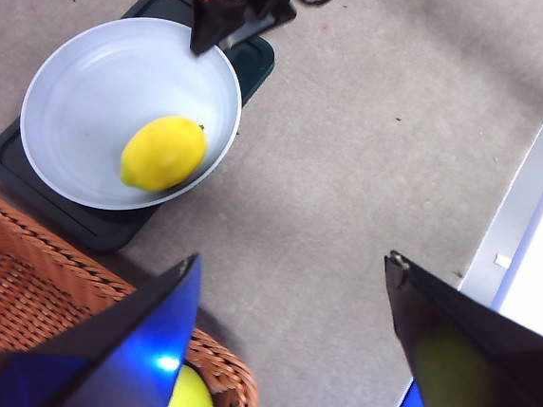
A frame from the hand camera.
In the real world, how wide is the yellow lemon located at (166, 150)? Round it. 3 inches
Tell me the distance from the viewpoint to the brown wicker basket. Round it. 14 inches
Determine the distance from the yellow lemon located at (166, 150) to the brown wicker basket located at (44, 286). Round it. 6 inches
